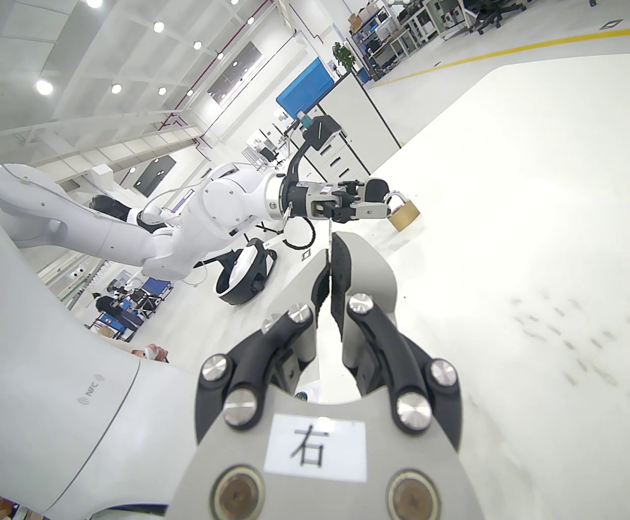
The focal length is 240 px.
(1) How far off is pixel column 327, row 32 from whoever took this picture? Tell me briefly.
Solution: Pixel column 327, row 32 sits 465.8 centimetres from the camera.
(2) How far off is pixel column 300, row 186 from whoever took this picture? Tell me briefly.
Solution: Pixel column 300, row 186 sits 35.7 centimetres from the camera.
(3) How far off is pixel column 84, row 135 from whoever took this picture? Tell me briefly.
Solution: Pixel column 84, row 135 sits 368.4 centimetres from the camera.
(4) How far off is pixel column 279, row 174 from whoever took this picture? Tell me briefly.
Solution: Pixel column 279, row 174 sits 37.1 centimetres from the camera.
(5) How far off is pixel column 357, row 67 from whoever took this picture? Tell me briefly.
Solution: Pixel column 357, row 67 sits 466.0 centimetres from the camera.
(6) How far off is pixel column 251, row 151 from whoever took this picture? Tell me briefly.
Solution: Pixel column 251, row 151 sits 402.2 centimetres from the camera.
